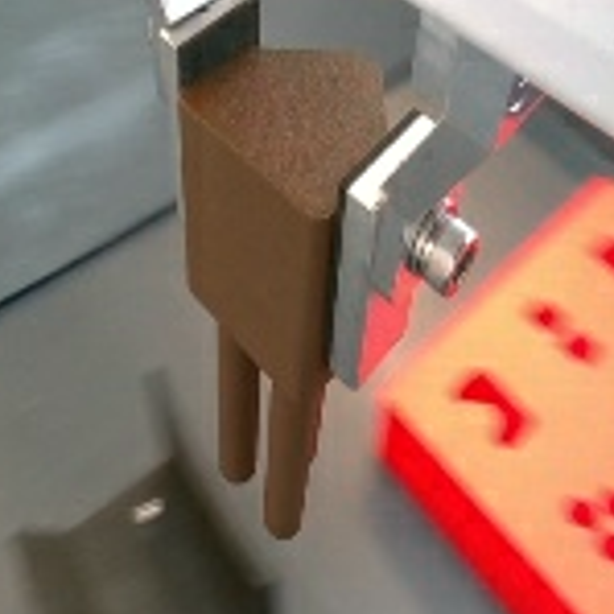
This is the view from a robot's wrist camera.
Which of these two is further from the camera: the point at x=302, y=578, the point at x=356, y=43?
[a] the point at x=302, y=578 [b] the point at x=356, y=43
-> b
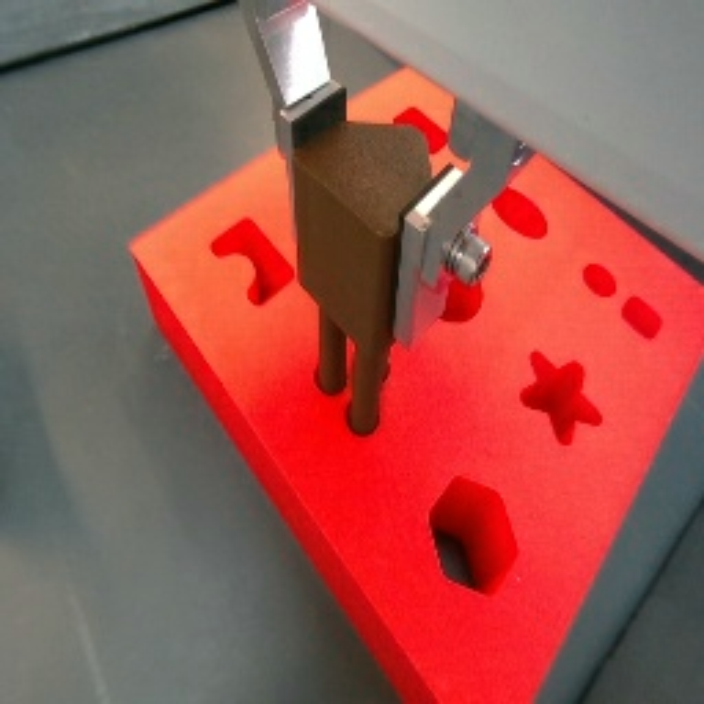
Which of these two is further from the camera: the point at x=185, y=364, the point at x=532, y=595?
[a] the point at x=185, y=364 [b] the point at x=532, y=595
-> a
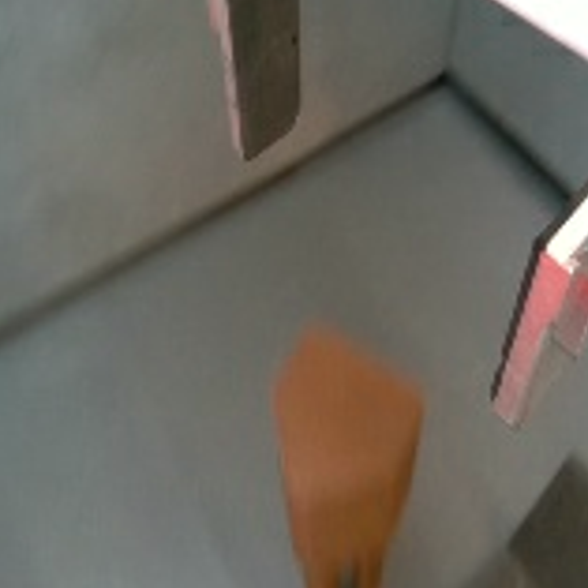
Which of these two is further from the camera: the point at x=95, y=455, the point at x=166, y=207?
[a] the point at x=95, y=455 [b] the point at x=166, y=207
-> b
